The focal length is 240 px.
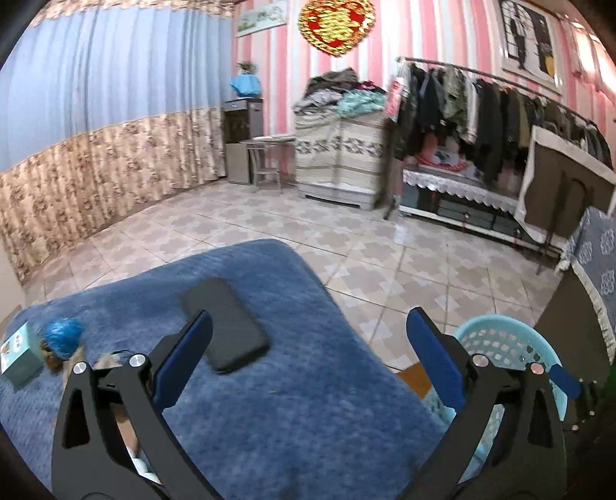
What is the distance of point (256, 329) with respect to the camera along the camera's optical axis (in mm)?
279

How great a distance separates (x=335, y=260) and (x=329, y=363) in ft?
3.576

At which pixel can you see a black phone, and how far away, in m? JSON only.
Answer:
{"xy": [224, 324], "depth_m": 0.282}

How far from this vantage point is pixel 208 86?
2165 millimetres

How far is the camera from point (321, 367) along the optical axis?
0.245m

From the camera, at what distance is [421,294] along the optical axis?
1.067 metres

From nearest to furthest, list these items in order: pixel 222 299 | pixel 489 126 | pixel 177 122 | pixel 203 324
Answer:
1. pixel 203 324
2. pixel 222 299
3. pixel 489 126
4. pixel 177 122

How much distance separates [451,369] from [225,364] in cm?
24.3

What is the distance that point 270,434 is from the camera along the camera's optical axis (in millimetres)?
175

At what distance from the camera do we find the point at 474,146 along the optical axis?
1.299 meters

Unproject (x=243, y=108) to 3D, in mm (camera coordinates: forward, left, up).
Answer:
(2271, 716, 1517)

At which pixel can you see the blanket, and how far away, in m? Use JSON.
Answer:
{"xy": [292, 384], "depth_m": 0.225}

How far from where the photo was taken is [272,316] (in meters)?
0.310

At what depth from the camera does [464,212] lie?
1618mm

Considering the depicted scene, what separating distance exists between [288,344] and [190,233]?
1.600 meters

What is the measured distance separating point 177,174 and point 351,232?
6.619 ft

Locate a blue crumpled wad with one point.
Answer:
(62, 337)

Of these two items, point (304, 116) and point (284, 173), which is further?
point (284, 173)

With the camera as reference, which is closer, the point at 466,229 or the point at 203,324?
the point at 203,324

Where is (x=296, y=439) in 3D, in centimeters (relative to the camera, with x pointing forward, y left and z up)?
(17.1, 1.1, -18.7)

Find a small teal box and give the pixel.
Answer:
[18,359]
